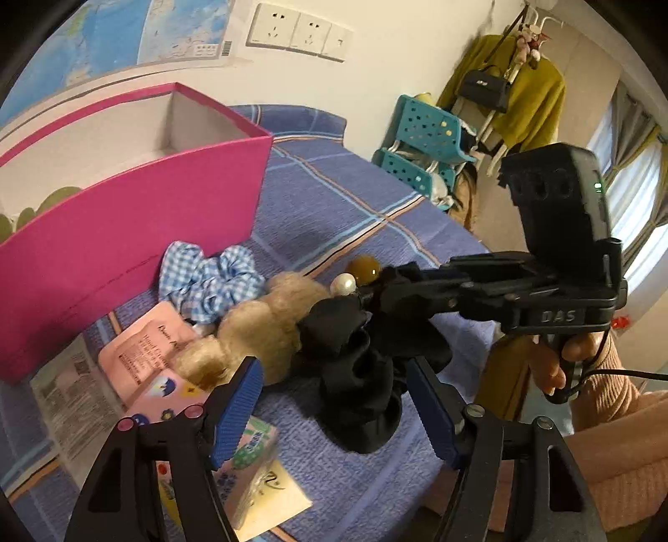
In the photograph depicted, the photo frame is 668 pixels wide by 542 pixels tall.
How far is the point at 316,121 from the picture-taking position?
1.536 ft

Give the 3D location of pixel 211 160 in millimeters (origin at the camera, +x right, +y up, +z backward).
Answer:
(-78, 84, -134)

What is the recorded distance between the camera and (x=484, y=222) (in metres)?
1.150

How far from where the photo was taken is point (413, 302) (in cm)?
13.1

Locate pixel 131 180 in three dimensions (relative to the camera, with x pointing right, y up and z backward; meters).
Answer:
(-0.111, 0.061, -0.097)

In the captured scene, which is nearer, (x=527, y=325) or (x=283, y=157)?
(x=527, y=325)

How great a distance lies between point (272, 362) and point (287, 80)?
1.622 feet

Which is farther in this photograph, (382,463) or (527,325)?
(382,463)

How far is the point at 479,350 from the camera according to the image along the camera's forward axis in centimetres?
23.4

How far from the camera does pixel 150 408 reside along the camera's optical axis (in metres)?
0.091

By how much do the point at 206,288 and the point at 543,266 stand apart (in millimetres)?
240

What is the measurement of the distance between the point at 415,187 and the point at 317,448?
2.729ft

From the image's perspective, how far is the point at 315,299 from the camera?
0.163 metres

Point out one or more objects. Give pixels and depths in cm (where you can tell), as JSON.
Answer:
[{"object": "pink box", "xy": [125, 225], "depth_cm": 11.3}, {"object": "blue checked scrunchie", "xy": [209, 279], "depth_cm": 16.6}, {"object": "clear bag", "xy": [67, 400]}, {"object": "flowered tissue pack", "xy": [246, 467], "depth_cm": 8.3}, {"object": "green plush toy", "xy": [25, 213]}, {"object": "beige fluffy scrunchie", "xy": [259, 334], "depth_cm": 14.2}]

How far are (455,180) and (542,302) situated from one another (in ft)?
3.491

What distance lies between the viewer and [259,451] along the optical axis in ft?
0.295

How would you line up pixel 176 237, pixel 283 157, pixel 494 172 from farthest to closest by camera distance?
pixel 494 172, pixel 283 157, pixel 176 237

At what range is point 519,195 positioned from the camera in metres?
0.142
